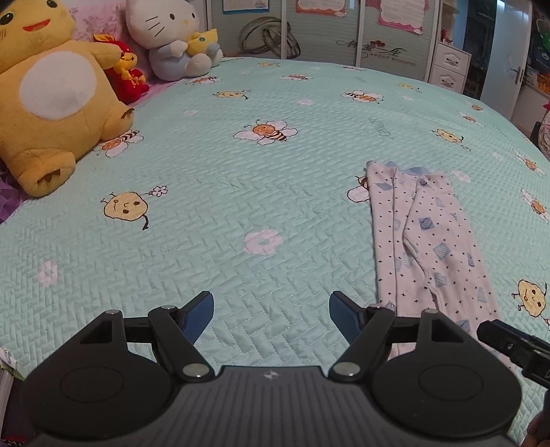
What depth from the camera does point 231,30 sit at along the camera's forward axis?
1.794 metres

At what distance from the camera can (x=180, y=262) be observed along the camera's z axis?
32.4cm

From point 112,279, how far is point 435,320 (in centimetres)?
35.7

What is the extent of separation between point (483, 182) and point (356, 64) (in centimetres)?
199.3

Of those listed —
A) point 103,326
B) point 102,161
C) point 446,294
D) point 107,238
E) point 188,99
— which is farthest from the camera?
point 188,99

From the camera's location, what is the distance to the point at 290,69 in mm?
1043

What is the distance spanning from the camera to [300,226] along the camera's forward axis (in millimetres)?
368

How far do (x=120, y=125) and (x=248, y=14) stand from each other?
6.490 ft

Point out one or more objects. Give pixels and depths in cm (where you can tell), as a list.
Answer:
- white cat plush (168,37): 83.3 cm
- small red toy (128,73): 72.0 cm
- big yellow plush (51,102)

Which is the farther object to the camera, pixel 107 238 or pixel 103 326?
pixel 107 238

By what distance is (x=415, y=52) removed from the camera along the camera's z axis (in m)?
1.593

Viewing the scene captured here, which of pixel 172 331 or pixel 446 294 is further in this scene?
pixel 446 294

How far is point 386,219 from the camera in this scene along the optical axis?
14.68 inches

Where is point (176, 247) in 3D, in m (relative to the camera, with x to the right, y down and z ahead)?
(-0.131, 0.019, 0.342)

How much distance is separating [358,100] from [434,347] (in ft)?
2.914

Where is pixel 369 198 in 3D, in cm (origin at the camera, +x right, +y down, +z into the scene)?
(16.9, -6.0, 41.1)

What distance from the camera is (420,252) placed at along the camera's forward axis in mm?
323

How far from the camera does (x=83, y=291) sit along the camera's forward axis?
0.914 feet
